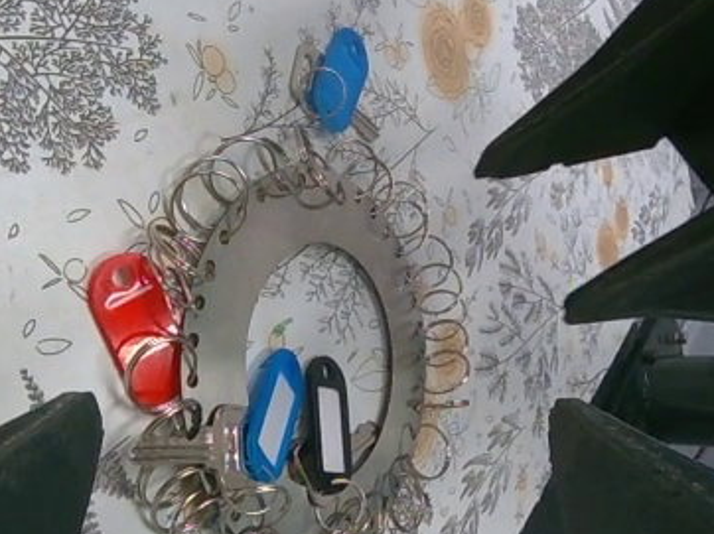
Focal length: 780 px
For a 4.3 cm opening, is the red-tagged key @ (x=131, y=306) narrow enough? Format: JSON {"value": true}
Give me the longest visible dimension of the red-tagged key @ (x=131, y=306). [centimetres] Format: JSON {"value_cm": 4.2}
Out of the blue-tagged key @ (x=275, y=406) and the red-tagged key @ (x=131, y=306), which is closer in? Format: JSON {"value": "red-tagged key"}
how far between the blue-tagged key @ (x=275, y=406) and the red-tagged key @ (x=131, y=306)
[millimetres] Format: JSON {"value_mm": 61}
